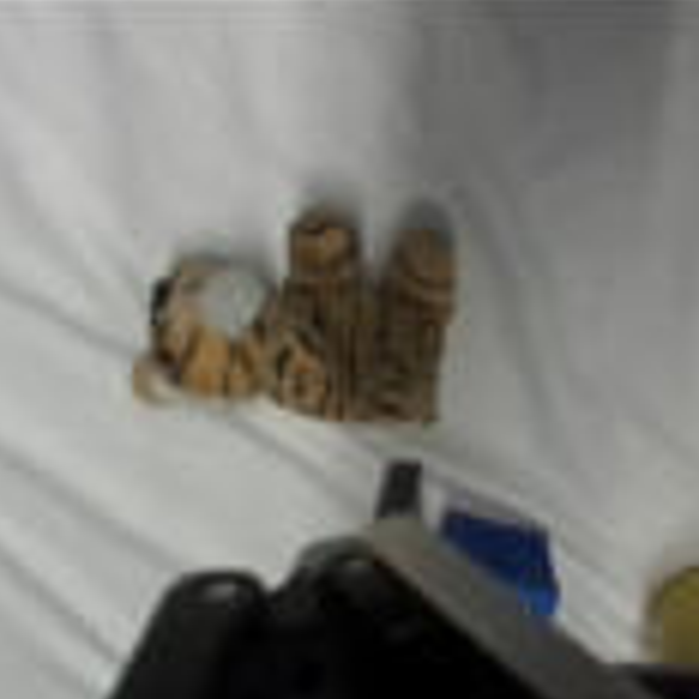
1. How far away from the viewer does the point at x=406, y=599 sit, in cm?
That's 9.7 cm.
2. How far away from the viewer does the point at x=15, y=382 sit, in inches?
It's 15.4 in away.
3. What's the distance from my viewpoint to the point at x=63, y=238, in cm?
Its depth is about 36.4 cm.
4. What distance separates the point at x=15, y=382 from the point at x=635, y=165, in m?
0.316 m or so.
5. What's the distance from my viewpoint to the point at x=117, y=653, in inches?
Somewhere near 17.4 in.
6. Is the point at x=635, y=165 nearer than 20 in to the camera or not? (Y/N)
Y
